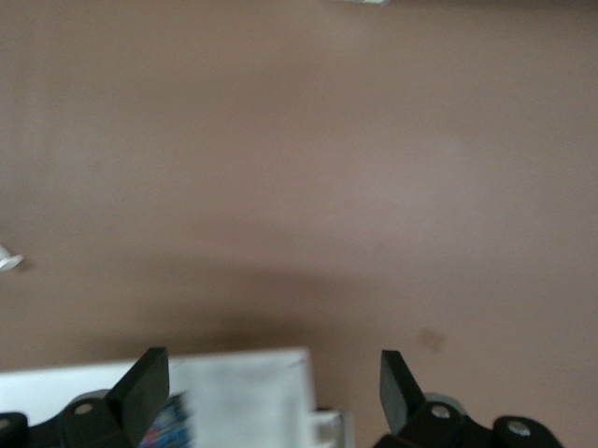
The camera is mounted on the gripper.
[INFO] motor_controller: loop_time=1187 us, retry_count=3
Input: What is the distance between the camera and the point at (328,254) in centimeters? A rough figure will do. Say it as you would aloud.
Output: Forty-six centimetres
Input: distance camera the point at (193,133)
Measure in centimeters. A rough figure will do. Say it as you would aloud.
Output: Forty-nine centimetres
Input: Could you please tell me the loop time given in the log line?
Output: 1187 us
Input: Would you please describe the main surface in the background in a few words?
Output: A plain, brownish, smooth surface
Input: Distance of the spot seen at (174,420) from the lens in centimeters? A rough figure will do. Say it as you would aloud.
Output: Twenty-five centimetres
Input: Depth of the point at (200,357) minus depth of the spot seen at (244,393) in centimeters? A rough figure will do. Say it as you would aloud.
Output: Twenty-three centimetres
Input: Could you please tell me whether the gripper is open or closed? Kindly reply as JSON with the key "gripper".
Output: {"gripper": "open"}
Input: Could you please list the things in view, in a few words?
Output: Black gripper fingers, white boxy object, blue patterned item, small white object at left edge
